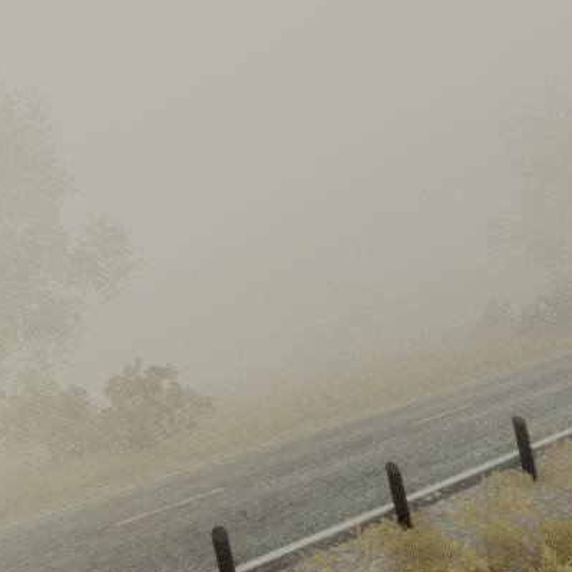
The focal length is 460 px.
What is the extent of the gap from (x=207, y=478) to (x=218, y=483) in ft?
2.98

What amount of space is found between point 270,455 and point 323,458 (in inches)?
82.5

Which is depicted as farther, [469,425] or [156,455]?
[156,455]

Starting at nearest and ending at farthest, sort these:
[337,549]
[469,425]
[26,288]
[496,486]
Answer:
[337,549]
[496,486]
[469,425]
[26,288]

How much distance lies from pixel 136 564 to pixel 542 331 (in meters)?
27.5

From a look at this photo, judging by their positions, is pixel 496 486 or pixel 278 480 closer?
pixel 496 486

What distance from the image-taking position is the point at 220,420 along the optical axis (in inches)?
816

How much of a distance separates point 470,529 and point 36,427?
17.1m

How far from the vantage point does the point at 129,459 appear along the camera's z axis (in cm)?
1565

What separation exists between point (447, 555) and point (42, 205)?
2505 centimetres

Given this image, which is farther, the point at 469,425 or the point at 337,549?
the point at 469,425

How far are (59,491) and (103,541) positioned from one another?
271 inches

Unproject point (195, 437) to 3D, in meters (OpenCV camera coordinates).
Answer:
(-3.29, 5.66, 16.18)

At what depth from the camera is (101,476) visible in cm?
1424

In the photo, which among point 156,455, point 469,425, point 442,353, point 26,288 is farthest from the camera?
point 442,353

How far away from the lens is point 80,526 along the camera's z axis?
8848 mm

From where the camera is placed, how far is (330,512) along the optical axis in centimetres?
702

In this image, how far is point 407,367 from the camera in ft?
83.5

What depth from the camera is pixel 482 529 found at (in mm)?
5774

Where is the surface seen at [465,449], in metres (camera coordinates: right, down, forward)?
(3.60, 3.33, 8.76)

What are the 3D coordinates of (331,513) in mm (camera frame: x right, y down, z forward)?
(748, 3728, 6958)
